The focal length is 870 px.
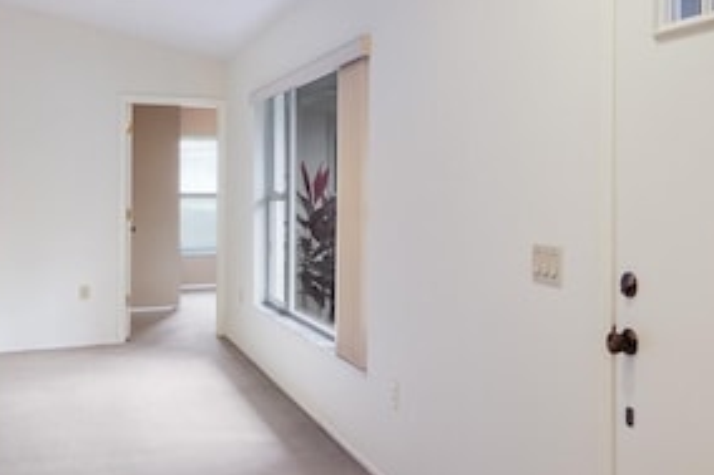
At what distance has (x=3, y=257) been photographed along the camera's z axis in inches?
268

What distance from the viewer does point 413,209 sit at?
340 centimetres

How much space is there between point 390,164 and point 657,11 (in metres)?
1.86

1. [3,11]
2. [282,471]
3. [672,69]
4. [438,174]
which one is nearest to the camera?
[672,69]

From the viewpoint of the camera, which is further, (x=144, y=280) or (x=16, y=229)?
(x=144, y=280)

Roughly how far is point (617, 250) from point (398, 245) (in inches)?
63.0

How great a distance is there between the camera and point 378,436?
12.5 feet

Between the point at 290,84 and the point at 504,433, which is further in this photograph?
the point at 290,84

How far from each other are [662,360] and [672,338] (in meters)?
0.07

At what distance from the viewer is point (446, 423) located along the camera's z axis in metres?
3.09

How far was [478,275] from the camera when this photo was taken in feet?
9.26

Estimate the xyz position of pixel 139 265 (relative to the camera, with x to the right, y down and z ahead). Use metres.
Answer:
(-2.14, 0.26, 9.04)

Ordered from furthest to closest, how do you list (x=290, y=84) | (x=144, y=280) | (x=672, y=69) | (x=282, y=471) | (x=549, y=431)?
(x=144, y=280) → (x=290, y=84) → (x=282, y=471) → (x=549, y=431) → (x=672, y=69)

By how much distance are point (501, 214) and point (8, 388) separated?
4.04m

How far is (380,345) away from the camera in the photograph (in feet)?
12.4

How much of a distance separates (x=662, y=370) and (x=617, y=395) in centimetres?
19

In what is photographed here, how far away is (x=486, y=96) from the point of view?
8.95ft

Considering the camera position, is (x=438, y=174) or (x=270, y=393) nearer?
(x=438, y=174)

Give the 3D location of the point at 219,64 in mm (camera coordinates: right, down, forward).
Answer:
(-1103, -1435, 7261)

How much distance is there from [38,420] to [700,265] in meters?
4.02

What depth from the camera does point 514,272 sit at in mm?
2588

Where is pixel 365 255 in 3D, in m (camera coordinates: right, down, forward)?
(0.05, 0.08, 4.03)

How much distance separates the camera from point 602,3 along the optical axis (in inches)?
81.4
